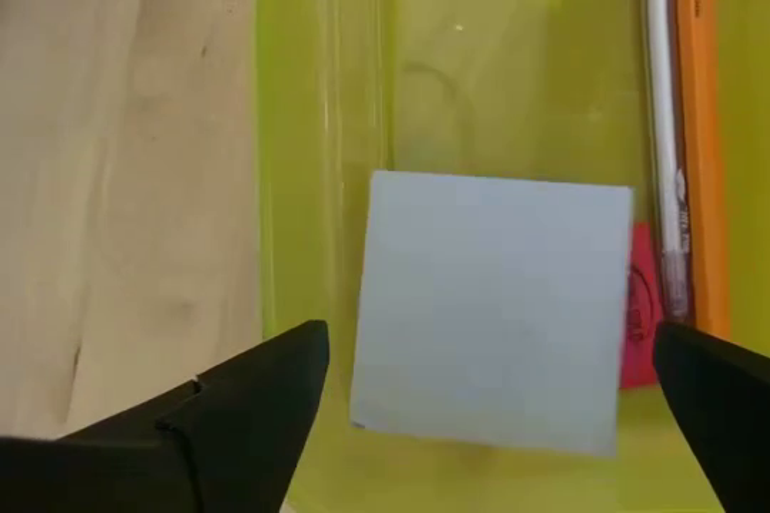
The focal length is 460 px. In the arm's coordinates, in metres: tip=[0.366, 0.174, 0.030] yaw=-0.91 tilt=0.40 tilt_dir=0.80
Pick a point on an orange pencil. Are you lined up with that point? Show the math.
Orange pencil: at (705, 171)
Going straight down, the gripper lands at: (494, 321)
Gap right in the picture ≈ 0.063 m
Gap up in the picture ≈ 0.046 m
Picture right, in the arm's axes = (cos(yaw), sin(yaw)) = (cos(-0.91), sin(-0.91)) = (0.614, -0.790)
Picture up, in the arm's axes = (-sin(yaw), cos(yaw)) = (0.790, 0.614)
Move = gap right * picture right + gap up * picture up = 0.063 * (0.614, -0.790) + 0.046 * (0.790, 0.614) = (0.075, -0.022) m
Target = tip + move = (0.366, 0.174) + (0.075, -0.022) = (0.441, 0.152) m
Distance to move = sqrt(0.075^2 + (-0.022)^2) = 0.078 m
Lined up (within 0.02 m)? 0.078 >= 0.02, so no
